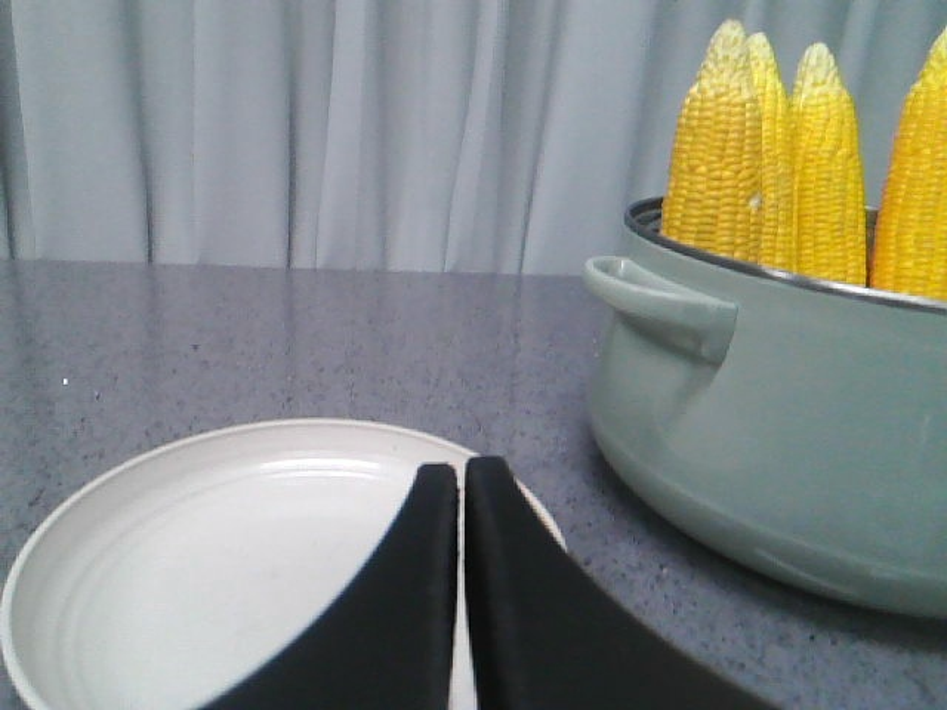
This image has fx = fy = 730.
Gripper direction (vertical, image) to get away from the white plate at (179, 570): up.
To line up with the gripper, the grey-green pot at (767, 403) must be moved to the left in this image.
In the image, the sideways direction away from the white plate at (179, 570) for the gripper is right.
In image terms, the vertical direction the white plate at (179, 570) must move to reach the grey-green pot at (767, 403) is up.
